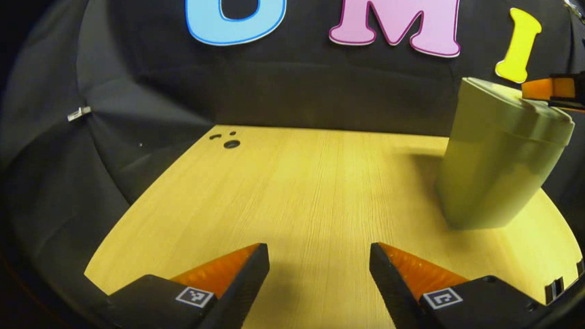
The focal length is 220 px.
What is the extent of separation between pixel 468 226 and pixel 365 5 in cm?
61.5

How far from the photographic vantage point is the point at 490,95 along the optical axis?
0.202 metres

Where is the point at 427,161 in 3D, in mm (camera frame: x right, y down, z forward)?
(386, -6, 554)

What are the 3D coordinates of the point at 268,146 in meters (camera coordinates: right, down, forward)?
(-0.078, -0.062, 0.690)

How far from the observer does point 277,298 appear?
0.899 ft

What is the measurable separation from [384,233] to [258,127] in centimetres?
61.5

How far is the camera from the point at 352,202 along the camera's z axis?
0.452m

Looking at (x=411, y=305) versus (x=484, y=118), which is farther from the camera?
(x=484, y=118)

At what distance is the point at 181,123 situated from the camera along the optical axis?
0.772m

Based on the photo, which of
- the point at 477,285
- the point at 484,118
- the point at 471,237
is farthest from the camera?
the point at 471,237

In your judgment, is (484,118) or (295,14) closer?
(484,118)

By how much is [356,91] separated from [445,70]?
271 millimetres

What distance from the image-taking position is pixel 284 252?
0.357 m

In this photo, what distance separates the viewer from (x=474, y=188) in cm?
27.6

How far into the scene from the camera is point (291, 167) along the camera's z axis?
0.586m

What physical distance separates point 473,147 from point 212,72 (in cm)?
70.9

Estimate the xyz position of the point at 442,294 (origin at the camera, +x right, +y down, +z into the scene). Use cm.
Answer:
(6.2, 6.8, 6.3)

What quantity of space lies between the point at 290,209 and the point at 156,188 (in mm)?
380

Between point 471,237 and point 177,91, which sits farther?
point 177,91

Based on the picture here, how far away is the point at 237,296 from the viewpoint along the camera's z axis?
0.302 feet

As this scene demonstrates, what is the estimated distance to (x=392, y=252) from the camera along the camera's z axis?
12.9cm

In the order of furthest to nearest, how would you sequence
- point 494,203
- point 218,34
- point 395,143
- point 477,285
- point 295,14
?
point 395,143 > point 218,34 > point 295,14 > point 494,203 > point 477,285

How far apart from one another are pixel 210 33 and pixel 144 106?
410 millimetres
